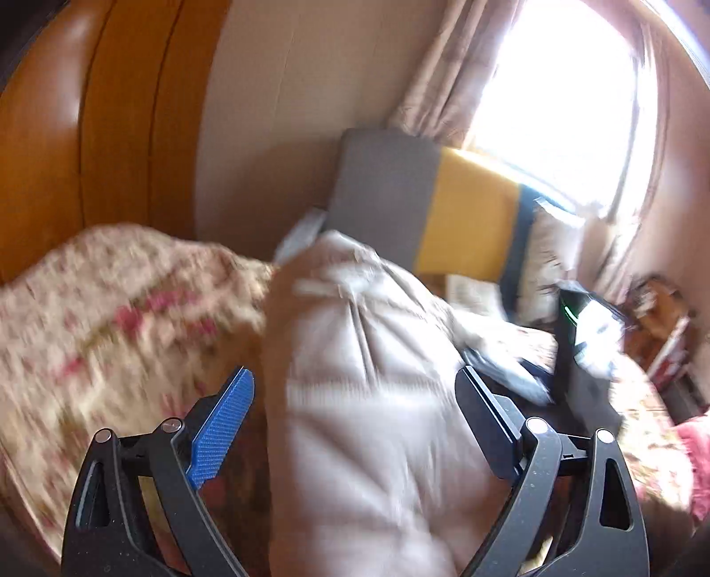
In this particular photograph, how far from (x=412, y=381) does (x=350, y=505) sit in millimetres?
92

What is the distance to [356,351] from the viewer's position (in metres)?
0.192

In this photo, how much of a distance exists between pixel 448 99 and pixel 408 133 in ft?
0.826

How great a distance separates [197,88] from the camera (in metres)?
0.884

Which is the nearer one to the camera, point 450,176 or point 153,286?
point 153,286

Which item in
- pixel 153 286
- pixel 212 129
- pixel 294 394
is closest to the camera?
pixel 294 394

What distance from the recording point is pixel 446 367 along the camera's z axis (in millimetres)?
188

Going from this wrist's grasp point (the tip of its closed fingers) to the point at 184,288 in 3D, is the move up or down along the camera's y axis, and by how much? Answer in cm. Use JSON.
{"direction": "up", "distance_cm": 4.9}

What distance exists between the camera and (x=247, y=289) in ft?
1.388

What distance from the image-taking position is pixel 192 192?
1.230 meters

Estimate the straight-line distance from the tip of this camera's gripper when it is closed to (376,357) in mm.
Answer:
61

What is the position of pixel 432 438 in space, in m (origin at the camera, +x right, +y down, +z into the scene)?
(0.049, 0.090, 0.153)

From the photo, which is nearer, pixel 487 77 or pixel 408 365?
pixel 408 365

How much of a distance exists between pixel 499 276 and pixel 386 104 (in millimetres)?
904

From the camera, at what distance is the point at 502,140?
3.611 ft

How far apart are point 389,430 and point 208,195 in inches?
60.02

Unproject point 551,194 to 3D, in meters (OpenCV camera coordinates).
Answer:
(0.945, -0.492, 1.010)

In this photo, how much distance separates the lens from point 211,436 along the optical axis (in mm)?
73

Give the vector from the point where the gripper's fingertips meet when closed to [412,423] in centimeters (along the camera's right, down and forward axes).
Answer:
(3.6, 4.5, 2.7)

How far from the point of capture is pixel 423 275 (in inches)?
41.78

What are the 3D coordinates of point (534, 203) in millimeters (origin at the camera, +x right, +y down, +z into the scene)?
(755, -393, 935)

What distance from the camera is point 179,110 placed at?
842 millimetres

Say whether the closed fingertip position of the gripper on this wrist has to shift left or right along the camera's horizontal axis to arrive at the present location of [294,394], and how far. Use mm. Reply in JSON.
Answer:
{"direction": "left", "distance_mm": 41}

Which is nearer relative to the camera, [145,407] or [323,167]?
[145,407]

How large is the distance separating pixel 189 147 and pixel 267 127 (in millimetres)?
426

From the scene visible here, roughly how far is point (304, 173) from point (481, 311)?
0.969 metres

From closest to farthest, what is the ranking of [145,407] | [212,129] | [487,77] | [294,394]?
[294,394] < [145,407] < [487,77] < [212,129]
